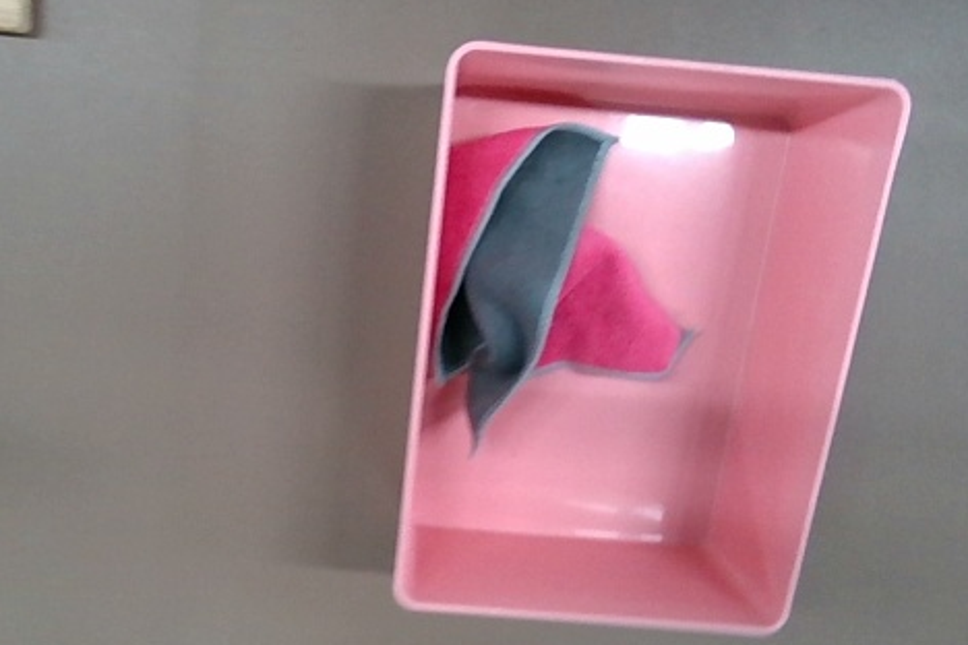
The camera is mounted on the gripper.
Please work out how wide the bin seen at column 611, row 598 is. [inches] 9.7 inches
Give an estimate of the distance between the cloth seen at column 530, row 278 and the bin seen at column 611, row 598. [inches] 8.1 inches
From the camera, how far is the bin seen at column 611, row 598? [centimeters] 50.1 centimeters
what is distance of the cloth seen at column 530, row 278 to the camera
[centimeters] 48.6 centimeters
